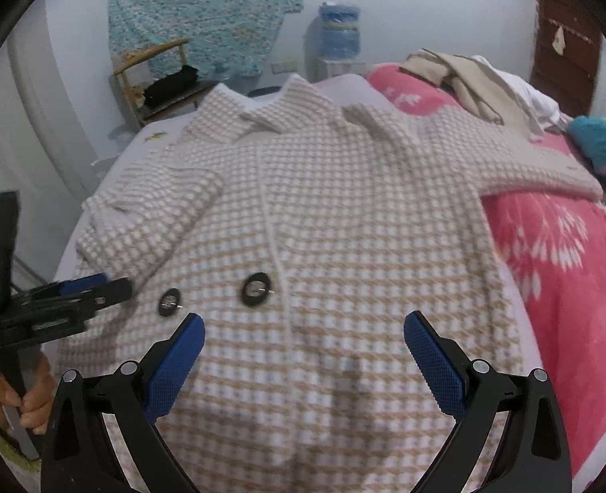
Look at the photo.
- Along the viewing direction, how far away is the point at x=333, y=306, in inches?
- 6.2 in
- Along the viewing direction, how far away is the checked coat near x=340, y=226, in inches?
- 8.0 in
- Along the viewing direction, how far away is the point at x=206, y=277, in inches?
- 7.0 in
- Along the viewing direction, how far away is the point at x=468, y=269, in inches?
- 5.8 in
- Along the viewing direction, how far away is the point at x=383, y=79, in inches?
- 16.1 in
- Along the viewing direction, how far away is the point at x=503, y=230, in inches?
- 7.3 in
